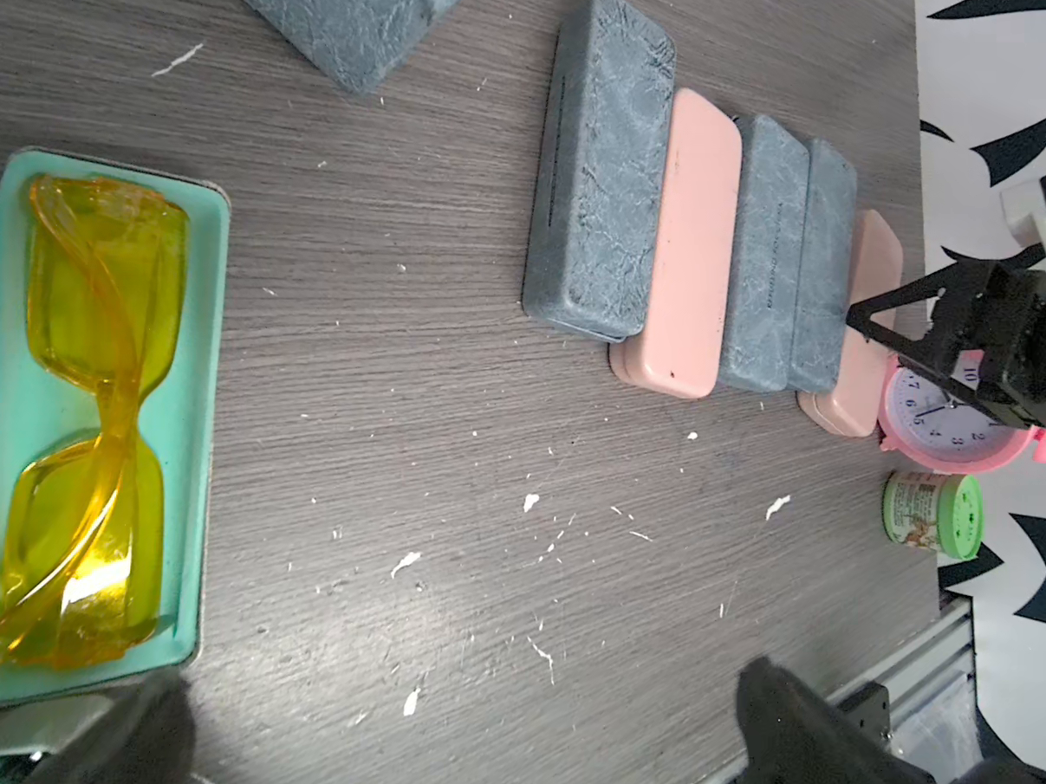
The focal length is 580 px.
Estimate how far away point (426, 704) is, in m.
0.271
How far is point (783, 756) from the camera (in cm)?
8.6
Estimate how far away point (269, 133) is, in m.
0.236
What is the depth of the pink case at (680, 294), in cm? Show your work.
Real size ≈ 16.9 cm
Edges: (655, 391), (727, 116)
Apparent size = √((727 − 655)² + (391 − 116)²) = 284 px
Depth = focal length × real size / apparent size = 580 × 16.9 / 284 = 34.5 cm
